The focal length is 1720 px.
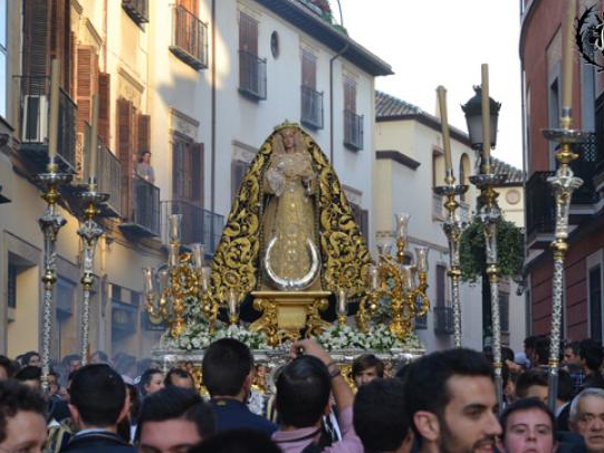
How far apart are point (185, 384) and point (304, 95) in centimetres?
3004

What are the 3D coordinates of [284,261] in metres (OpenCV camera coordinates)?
(-0.14, 0.28, 13.61)

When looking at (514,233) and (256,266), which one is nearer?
(256,266)

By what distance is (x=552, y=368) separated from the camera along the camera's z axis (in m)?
8.54

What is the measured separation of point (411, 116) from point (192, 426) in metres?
42.8

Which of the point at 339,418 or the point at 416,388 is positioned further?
the point at 339,418

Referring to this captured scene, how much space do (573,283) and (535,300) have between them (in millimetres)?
4176

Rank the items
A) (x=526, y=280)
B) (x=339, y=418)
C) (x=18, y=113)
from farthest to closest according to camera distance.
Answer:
(x=526, y=280)
(x=18, y=113)
(x=339, y=418)

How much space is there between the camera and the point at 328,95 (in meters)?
41.0

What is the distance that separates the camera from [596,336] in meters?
23.1

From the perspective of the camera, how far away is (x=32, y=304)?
71.4ft

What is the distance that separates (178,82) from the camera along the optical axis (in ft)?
105

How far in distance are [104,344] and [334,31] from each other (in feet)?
50.4

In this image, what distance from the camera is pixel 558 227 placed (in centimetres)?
890

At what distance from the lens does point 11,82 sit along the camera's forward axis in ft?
63.4

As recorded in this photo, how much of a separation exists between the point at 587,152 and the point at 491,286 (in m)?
12.4

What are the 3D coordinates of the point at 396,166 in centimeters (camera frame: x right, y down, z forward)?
(254, -160, 4605)

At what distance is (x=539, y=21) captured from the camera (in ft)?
90.8

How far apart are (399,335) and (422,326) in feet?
100

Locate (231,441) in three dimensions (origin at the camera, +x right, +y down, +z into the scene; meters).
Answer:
(-0.12, 0.36, 2.91)

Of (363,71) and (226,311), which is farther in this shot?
(363,71)

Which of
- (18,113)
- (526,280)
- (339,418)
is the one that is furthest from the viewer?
(526,280)

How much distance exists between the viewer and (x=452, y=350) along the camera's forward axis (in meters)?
4.82
